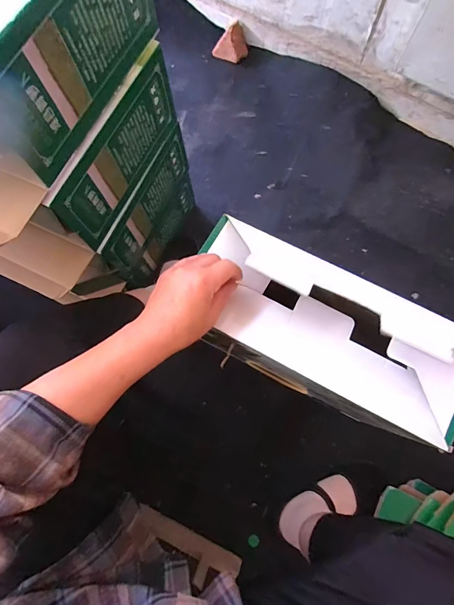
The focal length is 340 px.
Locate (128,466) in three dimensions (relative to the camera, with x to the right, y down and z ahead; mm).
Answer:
(-193, 321, 670)

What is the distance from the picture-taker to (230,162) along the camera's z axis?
34.14 inches

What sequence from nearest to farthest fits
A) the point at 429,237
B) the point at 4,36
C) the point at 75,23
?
the point at 4,36 → the point at 75,23 → the point at 429,237

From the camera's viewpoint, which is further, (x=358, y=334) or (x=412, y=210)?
(x=412, y=210)

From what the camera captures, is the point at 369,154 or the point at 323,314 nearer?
the point at 323,314

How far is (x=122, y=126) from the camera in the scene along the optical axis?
460 millimetres

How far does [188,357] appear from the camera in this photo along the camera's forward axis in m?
0.722

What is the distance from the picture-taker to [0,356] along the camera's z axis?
0.372 meters

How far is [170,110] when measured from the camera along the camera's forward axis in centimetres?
55.1

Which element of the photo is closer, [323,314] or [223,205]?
[323,314]

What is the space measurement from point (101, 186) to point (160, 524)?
0.615 m

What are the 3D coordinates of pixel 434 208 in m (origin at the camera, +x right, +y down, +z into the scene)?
(0.463, -0.210, 0.765)

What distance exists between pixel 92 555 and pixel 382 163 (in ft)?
2.941

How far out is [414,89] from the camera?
79.0 cm

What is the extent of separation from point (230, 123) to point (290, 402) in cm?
70.4

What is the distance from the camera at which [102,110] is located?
0.422 meters

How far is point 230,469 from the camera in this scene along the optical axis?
2.286ft

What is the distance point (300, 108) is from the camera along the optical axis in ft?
2.856

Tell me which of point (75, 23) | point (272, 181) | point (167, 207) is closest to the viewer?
point (75, 23)

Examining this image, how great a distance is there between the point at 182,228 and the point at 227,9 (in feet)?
2.000

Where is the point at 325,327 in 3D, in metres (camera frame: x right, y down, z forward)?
(0.118, 0.030, 0.413)

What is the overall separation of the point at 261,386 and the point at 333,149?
0.584m

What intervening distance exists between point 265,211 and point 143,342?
58.4cm
